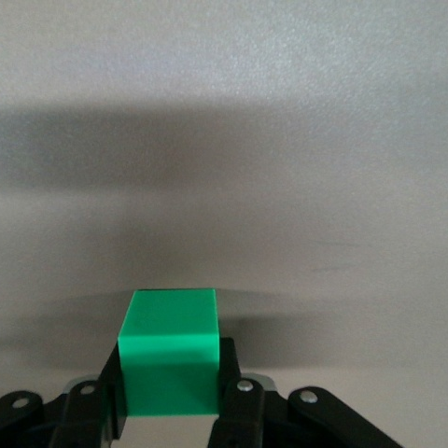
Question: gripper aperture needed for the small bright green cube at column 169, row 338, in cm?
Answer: 3.4 centimetres.

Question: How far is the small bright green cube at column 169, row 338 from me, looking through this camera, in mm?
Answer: 123 millimetres.

